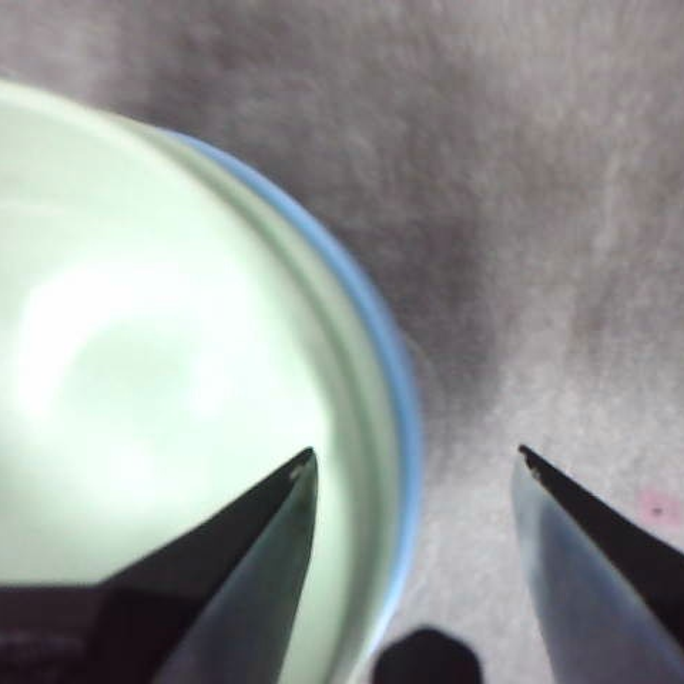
How far to the side of the end effector does the top green bowl located at 121,356 lie? Measure in cm. Just the number. Use signs: + is right. Answer: -7.8
